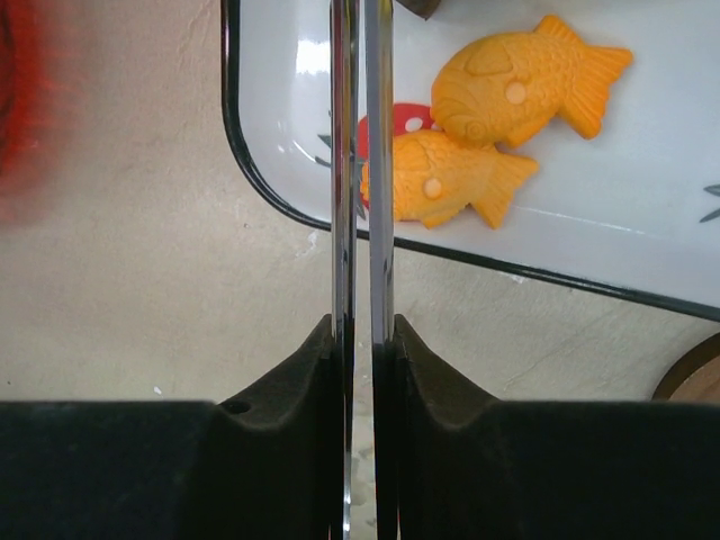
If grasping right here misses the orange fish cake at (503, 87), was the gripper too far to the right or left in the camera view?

Left

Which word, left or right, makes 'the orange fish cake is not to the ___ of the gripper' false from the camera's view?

Right

